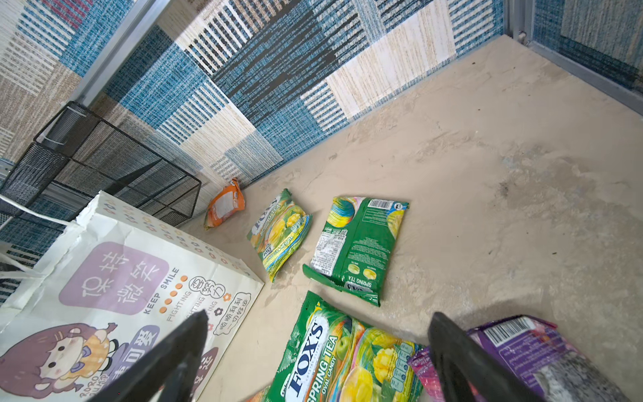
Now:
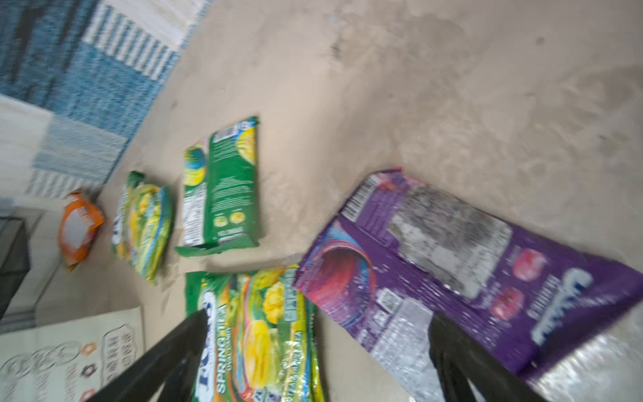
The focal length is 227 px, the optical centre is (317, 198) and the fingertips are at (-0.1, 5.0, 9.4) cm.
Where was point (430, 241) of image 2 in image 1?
out of view
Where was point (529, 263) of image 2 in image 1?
out of view
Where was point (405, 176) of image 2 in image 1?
[562, 337]
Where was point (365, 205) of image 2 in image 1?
[512, 339]
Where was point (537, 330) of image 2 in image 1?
out of view
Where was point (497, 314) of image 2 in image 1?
out of view
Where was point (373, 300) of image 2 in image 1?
out of view
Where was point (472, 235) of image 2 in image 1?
out of view
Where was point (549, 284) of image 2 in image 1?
out of view
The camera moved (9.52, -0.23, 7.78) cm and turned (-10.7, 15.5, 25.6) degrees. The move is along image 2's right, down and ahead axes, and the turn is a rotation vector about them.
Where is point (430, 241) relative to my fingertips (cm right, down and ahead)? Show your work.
Same point in image 1: out of view, so can't triangulate
Estimated depth ≈ 14.1 cm
Right of the camera ≈ 7.0 cm
Down from the camera ≈ 2.5 cm
Offset = (right, down, depth) − fingertips = (7.0, 2.5, 14.1) − (-0.1, 5.0, 9.4) = (7.1, -2.5, 4.7) cm
Would the fingertips close on that exact spot? no
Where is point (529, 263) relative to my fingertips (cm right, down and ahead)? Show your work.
Same point in image 1: out of view, so can't triangulate
Estimated depth ≈ 12.5 cm
Right of the camera ≈ 11.7 cm
Down from the camera ≈ 3.4 cm
Offset = (right, down, depth) − fingertips = (11.7, 3.4, 12.5) − (-0.1, 5.0, 9.4) = (11.8, -1.6, 3.1) cm
Would the fingertips close on that exact spot? no
